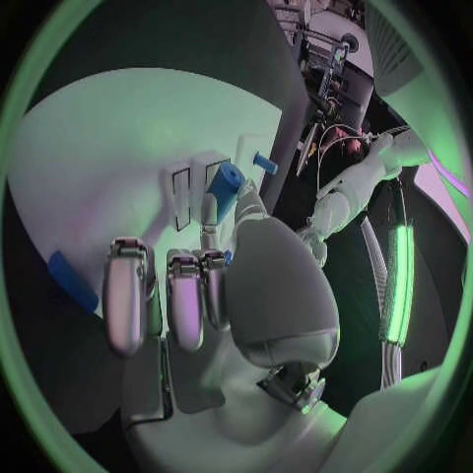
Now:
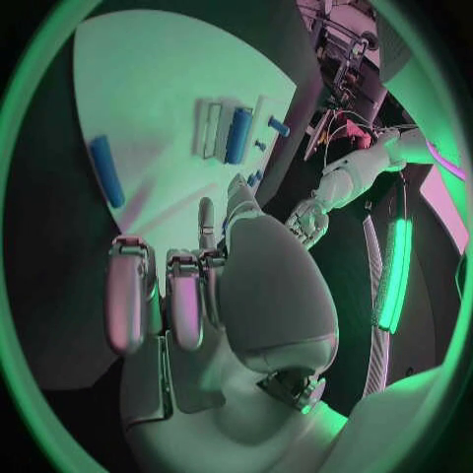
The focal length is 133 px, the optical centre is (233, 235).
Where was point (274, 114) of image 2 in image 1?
[259, 150]
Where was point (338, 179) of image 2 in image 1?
[334, 202]
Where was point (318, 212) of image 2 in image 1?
[316, 240]
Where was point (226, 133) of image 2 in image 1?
[200, 196]
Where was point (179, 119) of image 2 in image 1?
[142, 198]
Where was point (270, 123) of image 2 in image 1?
[255, 161]
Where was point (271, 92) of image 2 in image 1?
[253, 127]
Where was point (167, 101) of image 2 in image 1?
[121, 184]
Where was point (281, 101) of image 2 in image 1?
[266, 134]
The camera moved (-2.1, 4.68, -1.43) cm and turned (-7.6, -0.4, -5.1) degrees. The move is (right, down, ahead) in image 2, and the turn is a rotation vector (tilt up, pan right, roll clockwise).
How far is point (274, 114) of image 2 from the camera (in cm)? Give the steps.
In image 1: (259, 150)
Lens distortion: too large to triangulate
Depth by eye ≈ 22.6 cm
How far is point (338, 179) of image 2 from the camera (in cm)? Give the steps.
In image 1: (334, 202)
Lens distortion: too large to triangulate
Depth by eye ≈ 30.6 cm
